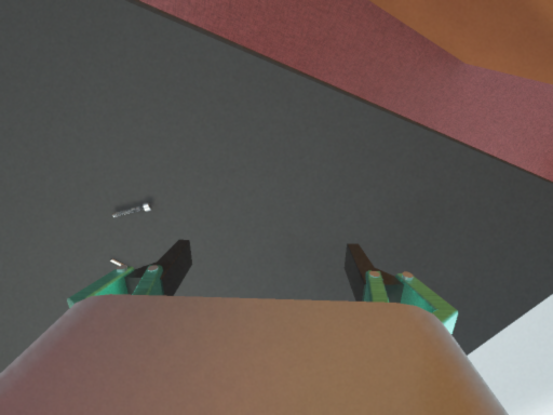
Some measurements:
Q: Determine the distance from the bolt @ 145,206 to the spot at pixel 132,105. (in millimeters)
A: ~98 mm
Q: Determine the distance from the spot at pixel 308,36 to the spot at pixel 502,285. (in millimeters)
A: ~989 mm
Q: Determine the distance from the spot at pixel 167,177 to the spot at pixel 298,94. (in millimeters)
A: ~151 mm
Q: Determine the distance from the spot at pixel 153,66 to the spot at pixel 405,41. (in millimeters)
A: ~1209 mm
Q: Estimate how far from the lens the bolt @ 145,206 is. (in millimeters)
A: ~273 mm
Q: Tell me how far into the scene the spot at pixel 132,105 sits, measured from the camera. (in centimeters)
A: ~22.3 cm
